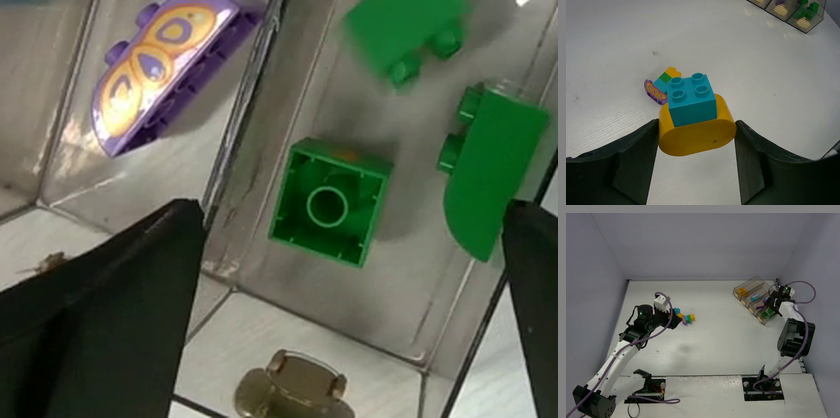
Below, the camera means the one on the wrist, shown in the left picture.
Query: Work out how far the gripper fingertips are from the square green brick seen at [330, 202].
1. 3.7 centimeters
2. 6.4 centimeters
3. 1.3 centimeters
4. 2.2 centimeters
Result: 2.
